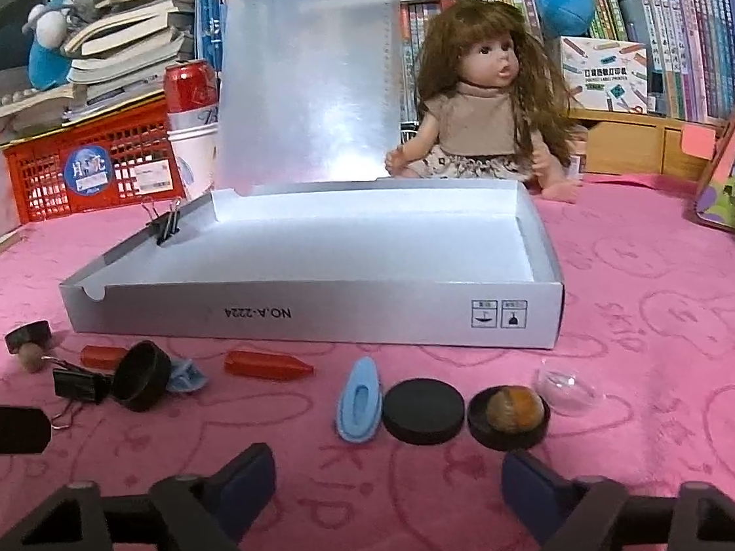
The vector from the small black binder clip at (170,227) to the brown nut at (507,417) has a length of 34 centimetres.
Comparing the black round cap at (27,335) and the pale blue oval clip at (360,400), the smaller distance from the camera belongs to the pale blue oval clip.
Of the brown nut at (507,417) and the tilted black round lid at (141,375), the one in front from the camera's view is the brown nut.
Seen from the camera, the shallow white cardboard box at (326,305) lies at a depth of 24 centimetres.
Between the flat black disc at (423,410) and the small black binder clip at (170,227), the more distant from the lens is the small black binder clip.
